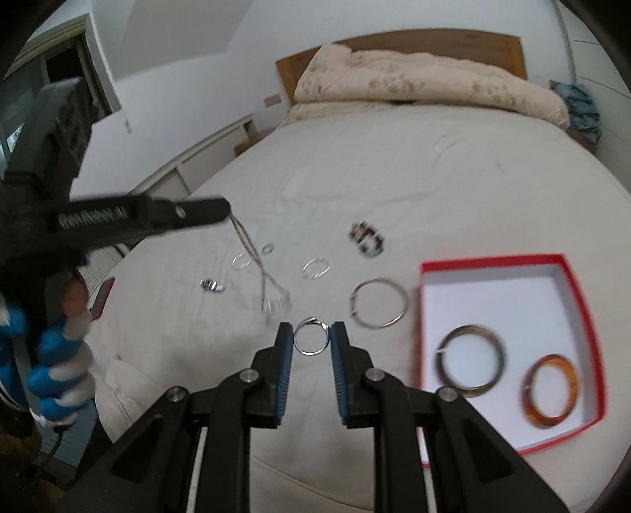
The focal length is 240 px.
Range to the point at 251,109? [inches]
69.5 inches.
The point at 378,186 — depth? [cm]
44.6 centimeters.
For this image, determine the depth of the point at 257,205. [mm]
547 millimeters.
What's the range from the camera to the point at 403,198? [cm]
39.2 centimeters.
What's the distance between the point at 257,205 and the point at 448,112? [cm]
91.8 centimeters.
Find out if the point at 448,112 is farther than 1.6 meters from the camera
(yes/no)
No.
